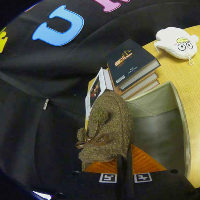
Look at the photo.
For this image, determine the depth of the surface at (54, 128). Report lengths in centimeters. It's roughly 86.6 cm from the lens.
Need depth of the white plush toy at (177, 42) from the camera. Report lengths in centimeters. The white plush toy at (177, 42) sits about 23.9 cm away.
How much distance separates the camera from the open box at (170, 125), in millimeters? Looks like 257 mm.
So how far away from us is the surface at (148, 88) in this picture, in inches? The depth is 14.3 in.
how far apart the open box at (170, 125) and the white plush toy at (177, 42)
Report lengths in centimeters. Best guess: 33.8 cm.
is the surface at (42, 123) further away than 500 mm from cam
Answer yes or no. Yes.
